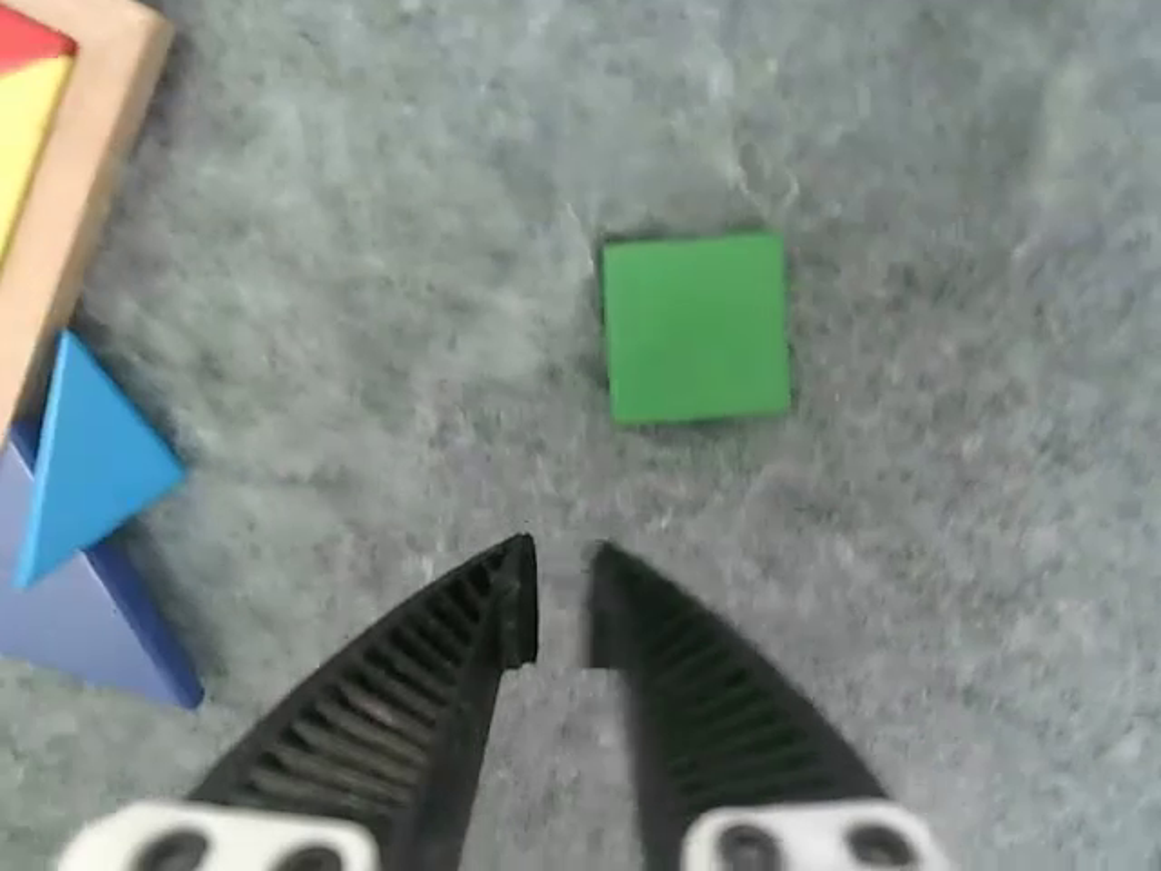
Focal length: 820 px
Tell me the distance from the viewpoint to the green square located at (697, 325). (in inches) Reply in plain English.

The estimated depth of the green square located at (697, 325) from the camera is 6.4 inches.

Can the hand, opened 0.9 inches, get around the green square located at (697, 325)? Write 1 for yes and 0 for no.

0

